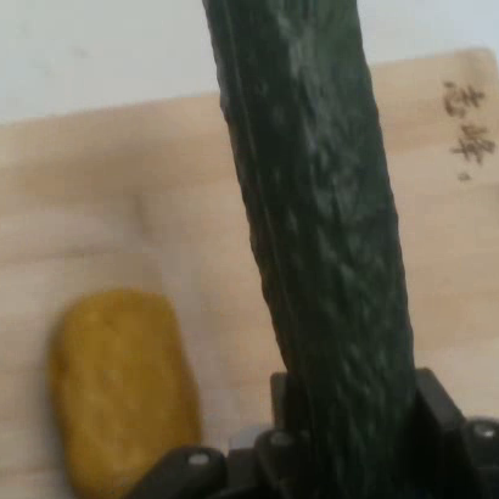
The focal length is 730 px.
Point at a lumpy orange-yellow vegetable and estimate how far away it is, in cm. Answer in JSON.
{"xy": [121, 380], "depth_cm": 28.2}
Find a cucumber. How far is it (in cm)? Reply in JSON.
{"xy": [297, 97], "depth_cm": 14.3}
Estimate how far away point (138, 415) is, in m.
0.280
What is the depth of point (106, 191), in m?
0.348
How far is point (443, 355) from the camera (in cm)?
33.9
